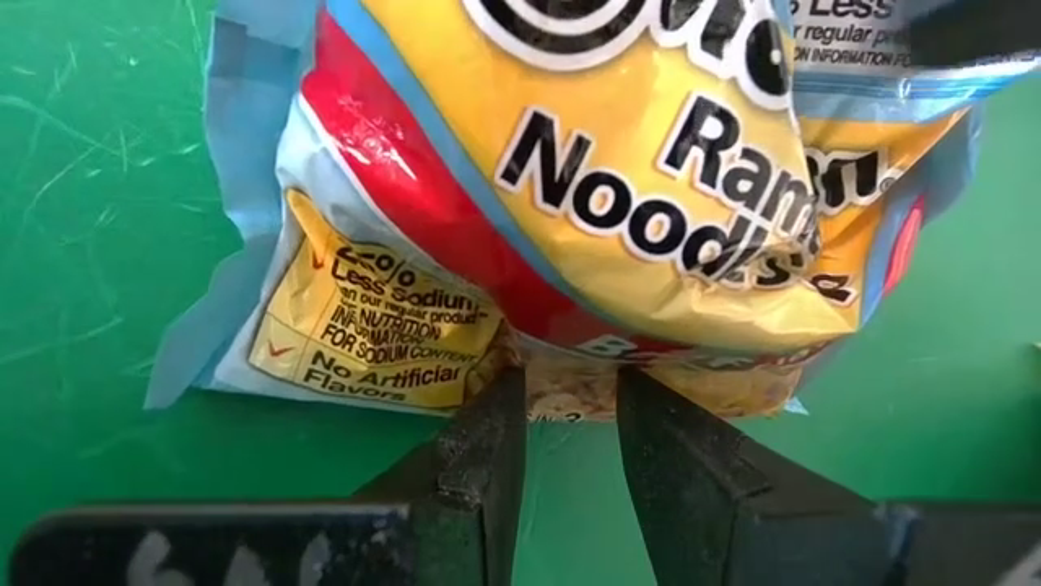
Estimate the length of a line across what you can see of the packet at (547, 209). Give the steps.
Physical size ≈ 12.2 cm
Opposite edges: (228, 209), (929, 209)
Apparent size = 929 - 228 = 701 px
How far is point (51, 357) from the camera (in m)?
0.086
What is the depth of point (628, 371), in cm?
10.0
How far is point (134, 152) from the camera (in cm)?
9.4
